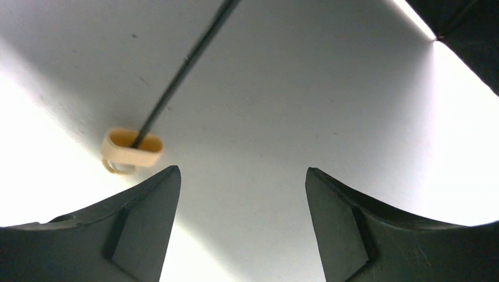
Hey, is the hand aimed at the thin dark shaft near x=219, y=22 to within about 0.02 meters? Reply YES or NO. NO
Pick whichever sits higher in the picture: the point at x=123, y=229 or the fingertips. The fingertips are higher in the picture.
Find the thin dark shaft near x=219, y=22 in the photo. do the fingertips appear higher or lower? The fingertips are lower in the photo.
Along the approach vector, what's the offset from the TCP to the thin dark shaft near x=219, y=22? Still 25 centimeters.
